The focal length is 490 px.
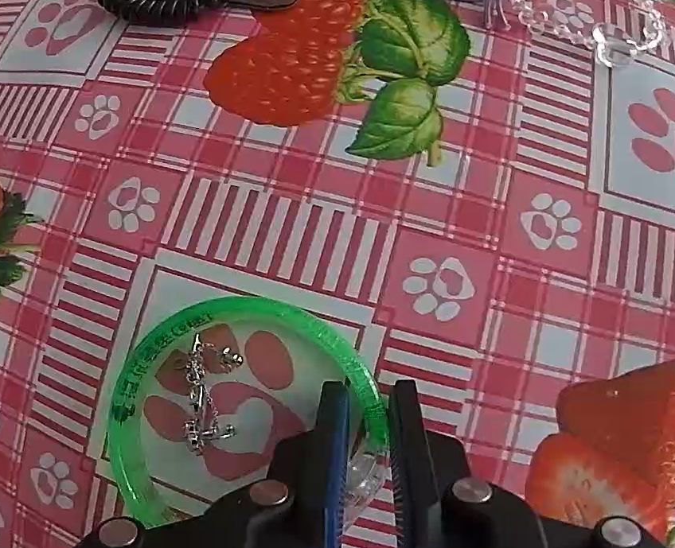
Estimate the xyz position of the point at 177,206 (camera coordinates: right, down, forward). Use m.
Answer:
(-0.050, -0.021, 0.146)

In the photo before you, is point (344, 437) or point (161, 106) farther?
point (161, 106)

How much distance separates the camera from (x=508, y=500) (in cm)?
7.4

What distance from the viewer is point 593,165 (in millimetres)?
140

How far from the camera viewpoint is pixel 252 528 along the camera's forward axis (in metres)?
0.069

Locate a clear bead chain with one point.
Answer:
(585, 3)

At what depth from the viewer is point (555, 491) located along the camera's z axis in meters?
0.119

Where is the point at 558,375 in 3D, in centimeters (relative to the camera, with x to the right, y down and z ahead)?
(6.2, 2.9, 12.6)

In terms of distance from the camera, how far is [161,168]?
14.9 centimetres

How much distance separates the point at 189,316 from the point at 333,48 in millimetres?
100

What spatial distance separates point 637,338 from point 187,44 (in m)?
0.182

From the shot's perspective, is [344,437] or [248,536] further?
[344,437]

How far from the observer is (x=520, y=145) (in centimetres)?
14.3

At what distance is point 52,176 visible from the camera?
15.2 cm

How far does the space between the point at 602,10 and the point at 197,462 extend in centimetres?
21.7

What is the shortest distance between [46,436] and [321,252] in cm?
10.7

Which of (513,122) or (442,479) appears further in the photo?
(513,122)

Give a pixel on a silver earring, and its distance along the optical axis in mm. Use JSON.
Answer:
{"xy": [203, 393], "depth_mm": 132}

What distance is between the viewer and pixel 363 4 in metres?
0.160
